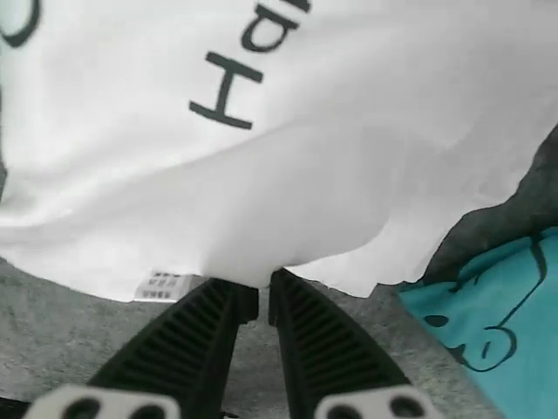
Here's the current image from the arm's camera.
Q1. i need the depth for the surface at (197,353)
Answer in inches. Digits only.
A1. 3.6

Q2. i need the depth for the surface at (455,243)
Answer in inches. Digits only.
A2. 6.9

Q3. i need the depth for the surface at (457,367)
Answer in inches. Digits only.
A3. 8.9

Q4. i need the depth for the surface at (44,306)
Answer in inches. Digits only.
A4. 8.7

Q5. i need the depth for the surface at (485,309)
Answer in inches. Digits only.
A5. 7.0

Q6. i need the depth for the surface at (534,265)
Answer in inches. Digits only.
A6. 6.2

